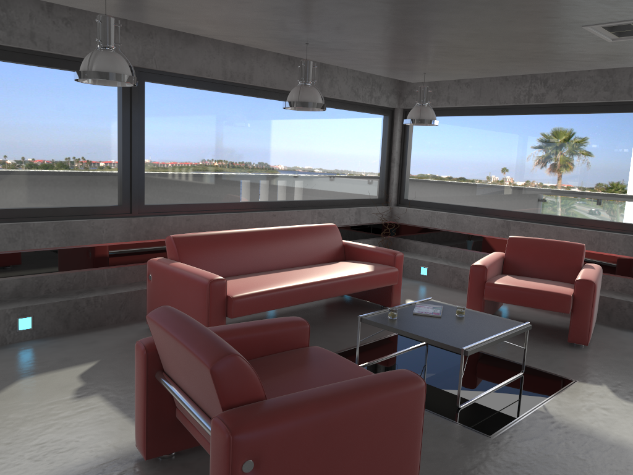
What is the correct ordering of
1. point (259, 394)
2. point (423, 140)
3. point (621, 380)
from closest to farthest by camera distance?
point (259, 394) → point (621, 380) → point (423, 140)

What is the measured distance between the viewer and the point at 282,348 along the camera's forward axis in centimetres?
328

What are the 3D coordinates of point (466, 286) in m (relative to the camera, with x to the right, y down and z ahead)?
(1.99, 0.64, 7.27)

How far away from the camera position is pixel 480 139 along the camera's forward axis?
761cm

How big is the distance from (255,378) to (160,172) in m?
4.07

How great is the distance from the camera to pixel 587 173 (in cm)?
664

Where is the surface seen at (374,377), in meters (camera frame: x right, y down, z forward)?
(0.27, 0.64, 2.52)

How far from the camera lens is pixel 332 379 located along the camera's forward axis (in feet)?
9.43

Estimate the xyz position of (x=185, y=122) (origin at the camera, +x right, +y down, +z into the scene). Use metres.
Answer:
(-1.43, -1.26, 5.97)

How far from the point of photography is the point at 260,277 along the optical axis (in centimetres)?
521

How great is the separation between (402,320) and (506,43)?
2369mm

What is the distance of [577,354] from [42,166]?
518cm

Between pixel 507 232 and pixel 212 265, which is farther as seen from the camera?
pixel 507 232

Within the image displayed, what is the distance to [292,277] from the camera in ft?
17.1

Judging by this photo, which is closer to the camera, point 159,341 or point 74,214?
point 159,341

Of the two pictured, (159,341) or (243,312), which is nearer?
(159,341)

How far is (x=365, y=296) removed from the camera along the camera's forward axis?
6383 mm

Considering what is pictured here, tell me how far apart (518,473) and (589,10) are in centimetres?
278

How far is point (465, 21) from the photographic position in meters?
3.80

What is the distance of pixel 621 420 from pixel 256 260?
3.43m

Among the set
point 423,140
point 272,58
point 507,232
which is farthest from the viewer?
point 423,140

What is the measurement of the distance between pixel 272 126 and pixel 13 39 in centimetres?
302

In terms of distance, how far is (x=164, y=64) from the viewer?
5554 millimetres
